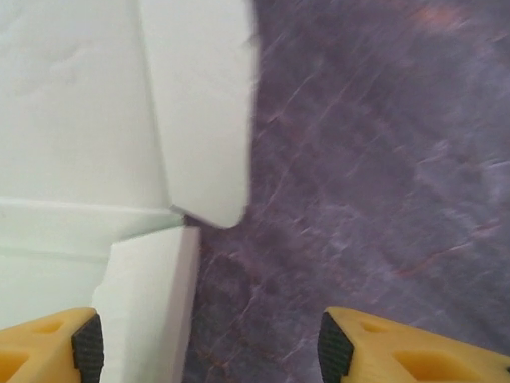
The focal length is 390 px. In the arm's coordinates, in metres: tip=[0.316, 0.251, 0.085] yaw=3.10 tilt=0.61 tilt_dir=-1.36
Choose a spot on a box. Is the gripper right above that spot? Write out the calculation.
Box: pixel (40, 183)
Going straight down, the gripper lands at: (237, 286)
Error right in the picture ≈ -0.064 m
Error up in the picture ≈ 0.038 m
Picture right, in the arm's axes = (cos(yaw), sin(yaw)) = (cos(3.10), sin(3.10)) = (-0.999, 0.042)
Picture up, in the arm's axes = (-sin(yaw), cos(yaw)) = (-0.042, -0.999)
Move = error right · picture right + error up · picture up = -0.064 · (-0.999, 0.042) + 0.038 · (-0.042, -0.999) = (0.062, -0.041) m
Target = tip + move = (0.316, 0.251) + (0.062, -0.041) = (0.378, 0.210) m
Length of the move = √(0.062² + (-0.041)²) = 0.074 m
Lined up (within 0.02 m)? 0.074 ≥ 0.02, so no
